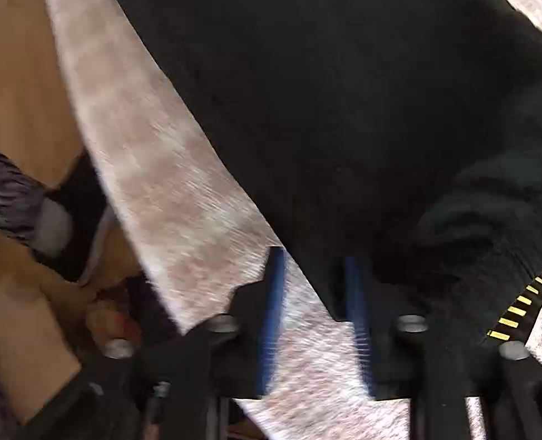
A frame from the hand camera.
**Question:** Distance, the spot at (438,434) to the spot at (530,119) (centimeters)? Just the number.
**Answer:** 15.0

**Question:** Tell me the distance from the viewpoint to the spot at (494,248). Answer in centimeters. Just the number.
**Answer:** 12.0

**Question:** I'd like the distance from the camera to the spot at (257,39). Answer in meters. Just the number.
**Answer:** 0.160

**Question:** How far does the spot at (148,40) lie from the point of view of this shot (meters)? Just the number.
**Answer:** 0.177

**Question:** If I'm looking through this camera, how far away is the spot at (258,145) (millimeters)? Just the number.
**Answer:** 156

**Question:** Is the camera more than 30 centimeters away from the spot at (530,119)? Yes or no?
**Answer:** no

